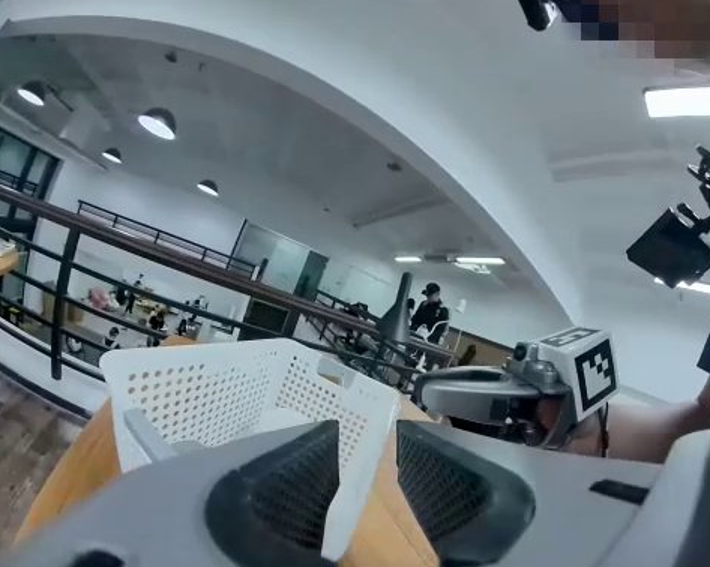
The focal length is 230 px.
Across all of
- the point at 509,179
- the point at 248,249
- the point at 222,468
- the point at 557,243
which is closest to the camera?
the point at 222,468

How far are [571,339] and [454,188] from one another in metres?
1.720

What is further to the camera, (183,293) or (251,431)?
(183,293)

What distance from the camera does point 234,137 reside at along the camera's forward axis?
3.787 metres

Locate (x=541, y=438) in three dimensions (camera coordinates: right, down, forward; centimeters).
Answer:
(16.4, 13.3, 13.4)

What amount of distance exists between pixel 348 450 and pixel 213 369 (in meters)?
0.285

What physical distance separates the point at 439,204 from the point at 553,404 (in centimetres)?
437.7

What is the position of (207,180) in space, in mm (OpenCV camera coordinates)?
(-3582, -2582, 4877)

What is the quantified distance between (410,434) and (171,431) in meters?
0.320

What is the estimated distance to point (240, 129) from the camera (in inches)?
140.37

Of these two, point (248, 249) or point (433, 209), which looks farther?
point (248, 249)

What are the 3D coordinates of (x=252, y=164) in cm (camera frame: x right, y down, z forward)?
(-227.3, -270.0, 463.8)

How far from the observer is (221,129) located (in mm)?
3562

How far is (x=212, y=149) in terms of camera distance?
4103 millimetres

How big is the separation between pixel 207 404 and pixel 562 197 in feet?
12.538

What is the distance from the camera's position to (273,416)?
41.2 cm

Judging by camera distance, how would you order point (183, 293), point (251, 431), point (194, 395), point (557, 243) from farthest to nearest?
point (183, 293) → point (557, 243) → point (251, 431) → point (194, 395)

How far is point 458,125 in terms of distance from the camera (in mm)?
1529

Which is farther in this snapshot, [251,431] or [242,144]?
[242,144]

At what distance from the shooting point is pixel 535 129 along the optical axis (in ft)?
6.061

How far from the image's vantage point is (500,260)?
3.987 meters

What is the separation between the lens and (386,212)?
504.3 centimetres

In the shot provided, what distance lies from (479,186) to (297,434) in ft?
6.653
